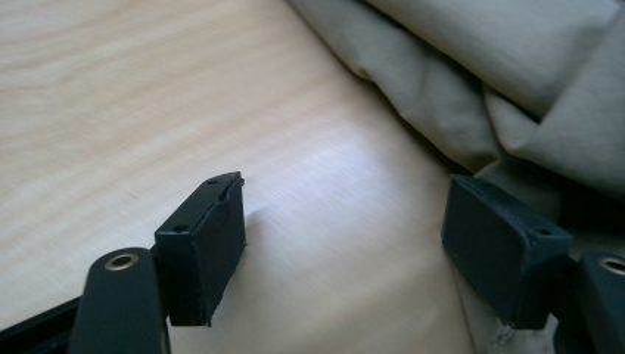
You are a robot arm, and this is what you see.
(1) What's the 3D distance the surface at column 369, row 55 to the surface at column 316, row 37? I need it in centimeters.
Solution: 4.3
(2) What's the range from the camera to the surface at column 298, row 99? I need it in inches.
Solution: 5.3
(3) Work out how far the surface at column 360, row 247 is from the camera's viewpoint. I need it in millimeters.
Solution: 106
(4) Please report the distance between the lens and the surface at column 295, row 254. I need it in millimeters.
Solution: 105
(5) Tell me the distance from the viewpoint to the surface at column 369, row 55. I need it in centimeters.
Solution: 12.1
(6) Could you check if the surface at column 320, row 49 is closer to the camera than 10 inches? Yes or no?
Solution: Yes.
